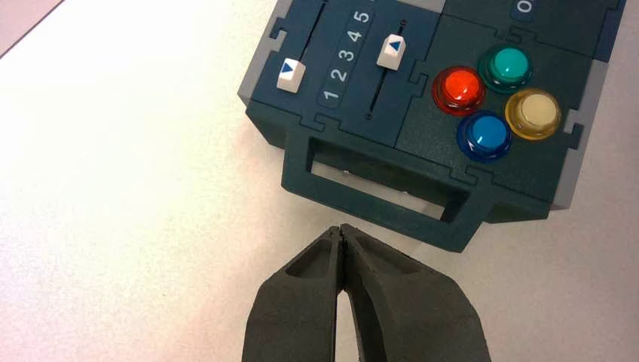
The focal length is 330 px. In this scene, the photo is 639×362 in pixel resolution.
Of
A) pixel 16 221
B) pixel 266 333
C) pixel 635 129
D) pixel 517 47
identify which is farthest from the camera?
pixel 16 221

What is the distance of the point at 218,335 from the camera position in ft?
0.914

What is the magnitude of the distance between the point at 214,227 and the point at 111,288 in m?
0.107

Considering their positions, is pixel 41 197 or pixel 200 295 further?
pixel 41 197

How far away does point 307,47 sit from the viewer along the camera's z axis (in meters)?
0.220

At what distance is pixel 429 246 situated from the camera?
27.8 centimetres

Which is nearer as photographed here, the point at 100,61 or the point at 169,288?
the point at 169,288

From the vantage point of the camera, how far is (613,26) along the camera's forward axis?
8.26 inches

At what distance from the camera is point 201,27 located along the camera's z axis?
1.075 ft

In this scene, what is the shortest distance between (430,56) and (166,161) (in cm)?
24.5

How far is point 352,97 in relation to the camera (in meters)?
0.212

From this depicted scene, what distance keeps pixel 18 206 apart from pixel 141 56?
18.5 centimetres

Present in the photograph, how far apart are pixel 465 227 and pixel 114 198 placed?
0.301 metres

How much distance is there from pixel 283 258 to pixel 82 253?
18.8 centimetres

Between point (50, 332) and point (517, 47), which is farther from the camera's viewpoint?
point (50, 332)

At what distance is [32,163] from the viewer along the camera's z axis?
315 millimetres

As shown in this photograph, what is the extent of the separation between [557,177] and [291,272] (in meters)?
0.187

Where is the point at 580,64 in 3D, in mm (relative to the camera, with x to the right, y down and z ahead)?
(167, -76, 206)

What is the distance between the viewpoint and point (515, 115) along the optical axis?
199 millimetres

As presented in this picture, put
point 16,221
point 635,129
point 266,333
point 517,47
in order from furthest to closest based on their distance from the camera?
1. point 16,221
2. point 635,129
3. point 517,47
4. point 266,333

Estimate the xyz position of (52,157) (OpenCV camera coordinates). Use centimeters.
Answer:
(-26.0, -2.6, 31.5)

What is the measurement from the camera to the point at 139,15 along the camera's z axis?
13.14 inches

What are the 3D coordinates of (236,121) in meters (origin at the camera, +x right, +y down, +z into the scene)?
(-0.078, -0.058, 0.309)
